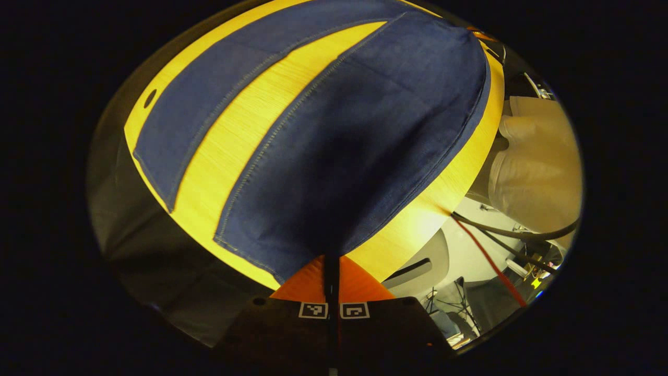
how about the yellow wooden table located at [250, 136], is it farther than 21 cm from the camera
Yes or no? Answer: no
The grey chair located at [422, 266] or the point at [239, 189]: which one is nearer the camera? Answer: the point at [239, 189]
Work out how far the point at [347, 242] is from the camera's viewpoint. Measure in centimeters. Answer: I'd estimate 16.9 cm.
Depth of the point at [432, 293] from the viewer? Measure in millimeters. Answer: It's roughly 1188 mm from the lens.
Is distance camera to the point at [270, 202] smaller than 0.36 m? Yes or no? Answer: yes
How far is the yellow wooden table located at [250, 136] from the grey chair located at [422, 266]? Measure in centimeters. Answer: That's roughly 58.7 cm.
